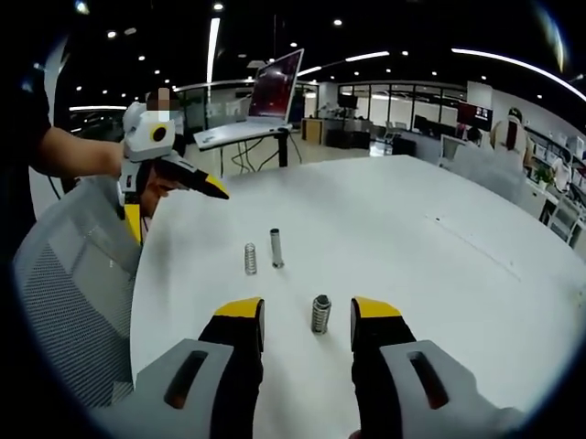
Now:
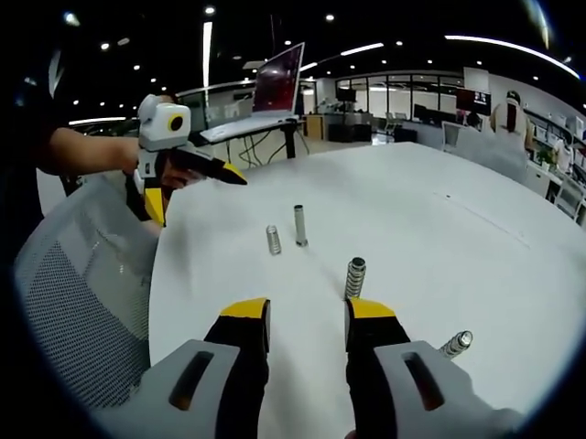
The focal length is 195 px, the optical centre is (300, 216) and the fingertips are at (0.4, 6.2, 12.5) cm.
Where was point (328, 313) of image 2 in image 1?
[301, 336]
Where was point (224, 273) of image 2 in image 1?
[201, 289]
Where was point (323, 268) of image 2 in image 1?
[297, 293]
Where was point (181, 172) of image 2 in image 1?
[166, 180]
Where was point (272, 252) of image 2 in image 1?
[248, 271]
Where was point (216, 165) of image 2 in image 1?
[199, 178]
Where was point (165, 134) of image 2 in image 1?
[147, 145]
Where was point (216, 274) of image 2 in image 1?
[193, 290]
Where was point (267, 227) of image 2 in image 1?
[246, 244]
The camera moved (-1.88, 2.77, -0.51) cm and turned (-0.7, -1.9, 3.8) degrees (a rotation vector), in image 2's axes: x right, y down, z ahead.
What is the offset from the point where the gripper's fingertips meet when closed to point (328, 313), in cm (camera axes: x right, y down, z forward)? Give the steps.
Match in image 1: (301, 336)
Lens distortion: too large to triangulate
Depth by eye ≈ 17.2 cm
Right of the camera ≈ 2.7 cm
Down from the camera ≈ 9.4 cm
From the fingertips = (right, down, depth) − fingertips = (2.7, 9.4, 17.2) − (0.4, 6.2, 12.5) = (2.3, 3.2, 4.7) cm
Would the fingertips close on that exact spot? no
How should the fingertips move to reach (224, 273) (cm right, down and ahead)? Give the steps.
Match in image 1: (201, 289)
Lens distortion: too large to triangulate
Depth by eye ≈ 22.7 cm
Right of the camera ≈ -9.6 cm
Down from the camera ≈ 7.2 cm
From the fingertips = (right, down, depth) − fingertips = (-9.6, 7.2, 22.7) − (0.4, 6.2, 12.5) = (-10.0, 1.0, 10.2) cm
Would the fingertips close on that exact spot? no
